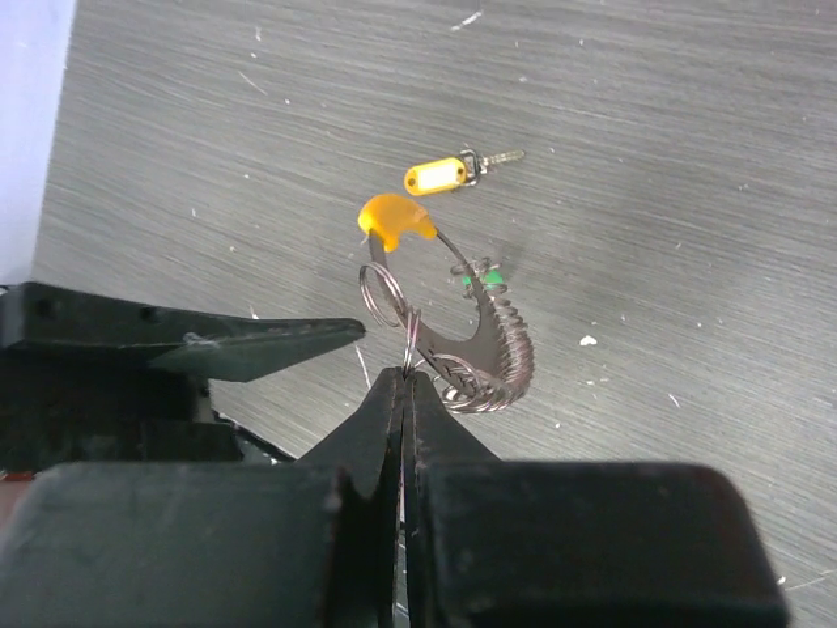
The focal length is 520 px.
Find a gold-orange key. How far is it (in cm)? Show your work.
Position in the image: (451, 173)
Opposite edges: (406, 186), (522, 151)
Size in the image = √((522 - 406)² + (186 - 151)²) = 121 px
Actual size ≈ 8.8 cm
Depth = focal length · actual size / size in the image = 520 · 8.8 / 121 = 37.8 cm
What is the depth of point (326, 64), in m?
0.410
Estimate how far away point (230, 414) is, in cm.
47.6
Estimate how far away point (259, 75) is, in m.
0.437
